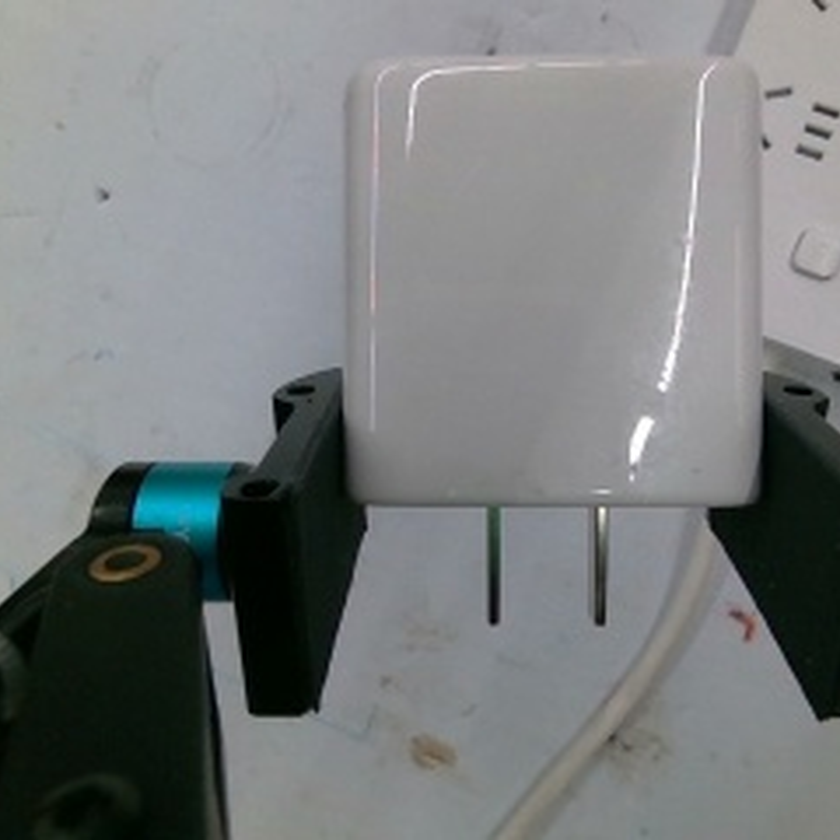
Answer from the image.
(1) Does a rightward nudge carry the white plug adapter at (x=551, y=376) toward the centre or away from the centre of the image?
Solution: away from the centre
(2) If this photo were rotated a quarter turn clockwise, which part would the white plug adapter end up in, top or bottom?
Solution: bottom
